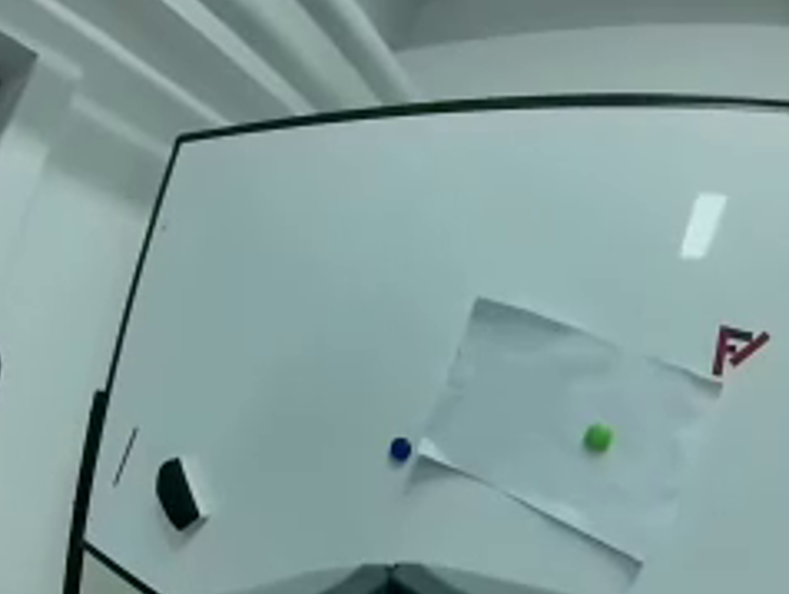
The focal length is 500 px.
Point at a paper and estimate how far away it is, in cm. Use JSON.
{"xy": [525, 396], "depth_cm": 58.7}
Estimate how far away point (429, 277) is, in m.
0.682
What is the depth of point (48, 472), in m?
0.994
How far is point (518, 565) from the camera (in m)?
0.539
